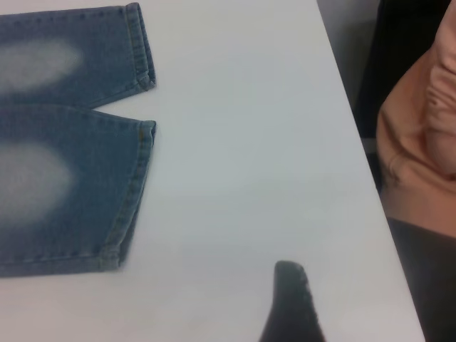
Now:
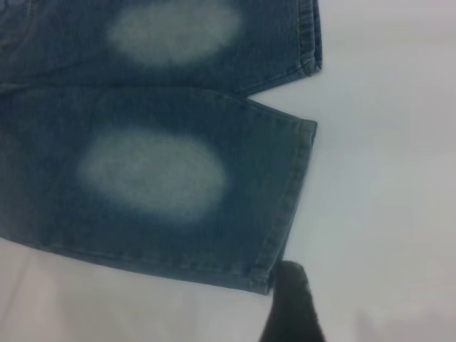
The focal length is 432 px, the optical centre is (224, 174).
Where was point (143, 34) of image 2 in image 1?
out of view
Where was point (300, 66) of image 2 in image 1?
[136, 83]
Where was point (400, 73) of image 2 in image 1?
[218, 81]
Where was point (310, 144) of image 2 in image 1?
[150, 137]
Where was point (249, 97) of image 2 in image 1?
[91, 109]
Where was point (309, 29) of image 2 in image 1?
[142, 58]
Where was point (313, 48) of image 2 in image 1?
[146, 70]
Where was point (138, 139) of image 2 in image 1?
out of view
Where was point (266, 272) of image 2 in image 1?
[116, 246]
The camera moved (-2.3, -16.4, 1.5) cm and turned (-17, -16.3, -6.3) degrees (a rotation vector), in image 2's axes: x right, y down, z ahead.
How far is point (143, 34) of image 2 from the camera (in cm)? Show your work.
Same point in image 1: out of view, so can't triangulate
Estimated depth ≈ 58.7 cm
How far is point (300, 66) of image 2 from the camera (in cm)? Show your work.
Same point in image 1: (136, 83)
Lens distortion: small
Corrected for the turn = (136, 83) rotated by (17, 16.3, 6.3) degrees = (277, -66)
Disparity in y = -66 - 66 = -132 px
Pixels from centre = -66 - 174 = -240 px
Depth = (focal length · move down - pixels from centre · move ahead) / disparity = (432 · (-16.4) - (-240) · 1.5) / (-132) = (-7084.8 - (-360)) / (-132) = -6724.8 / (-132) = 50.9 cm
